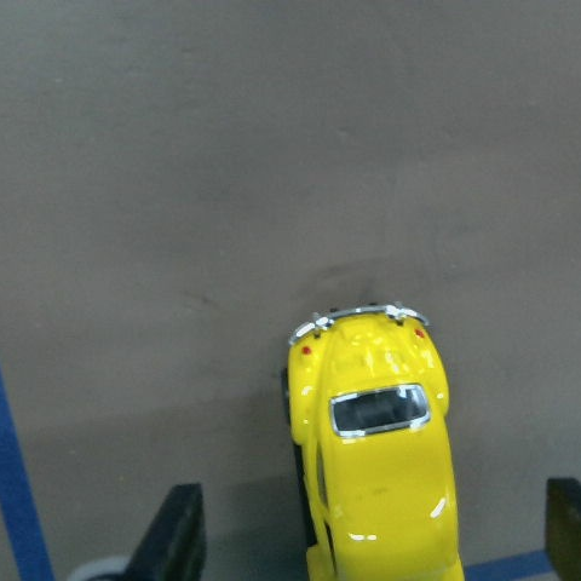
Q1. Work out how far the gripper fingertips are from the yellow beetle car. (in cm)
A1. 3.7

